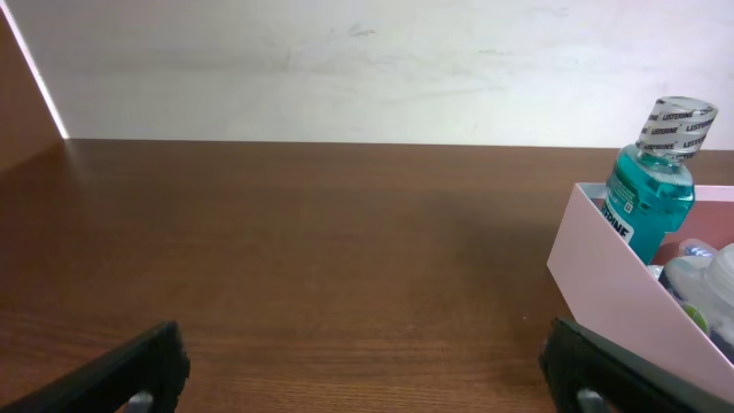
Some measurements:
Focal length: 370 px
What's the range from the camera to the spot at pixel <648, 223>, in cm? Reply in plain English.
Along the camera's viewing axis, the spot at pixel <648, 223> is 24.4 cm out.
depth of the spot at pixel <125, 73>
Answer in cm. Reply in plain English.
The spot at pixel <125, 73> is at a depth of 57.0 cm.
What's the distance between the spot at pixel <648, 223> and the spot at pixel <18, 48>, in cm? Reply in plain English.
The 3D distance between the spot at pixel <648, 223> and the spot at pixel <18, 48> comes to 80.1 cm.
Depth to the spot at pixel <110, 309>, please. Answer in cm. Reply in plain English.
The spot at pixel <110, 309> is at a depth of 32.0 cm.
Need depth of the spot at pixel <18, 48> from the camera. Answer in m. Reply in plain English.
From the lens, the spot at pixel <18, 48> is about 0.545 m away.
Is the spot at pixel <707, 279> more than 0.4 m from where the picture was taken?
No
